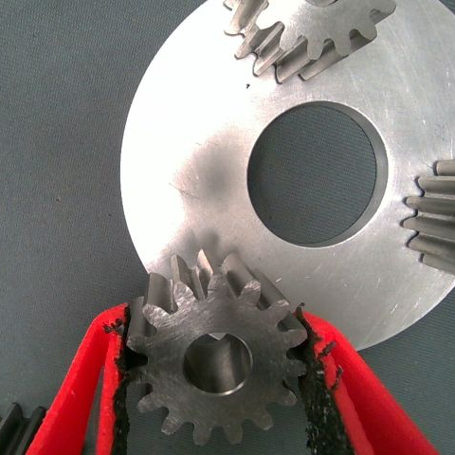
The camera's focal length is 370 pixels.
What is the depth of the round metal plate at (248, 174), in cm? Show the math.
Actual size ≈ 10.6 cm
Endpoints: (121, 174), (421, 174)
Size in pixels = 421 − 121 = 300 px
Distance from the camera = focal length × actual size ÷ size in pixels = 370 × 10.6 ÷ 300 = 13.1 cm
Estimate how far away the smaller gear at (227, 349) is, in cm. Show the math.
Actual size ≈ 3.5 cm
Endpoints: (127, 344), (286, 352)
Size in pixels = √((286 − 127)² + (352 − 344)²) = 159 px
Distance from the camera = focal length × actual size ÷ size in pixels = 370 × 3.5 ÷ 159 = 8.1 cm
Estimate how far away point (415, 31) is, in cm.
12.2
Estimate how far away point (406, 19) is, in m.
0.12
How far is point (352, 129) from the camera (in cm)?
13.4
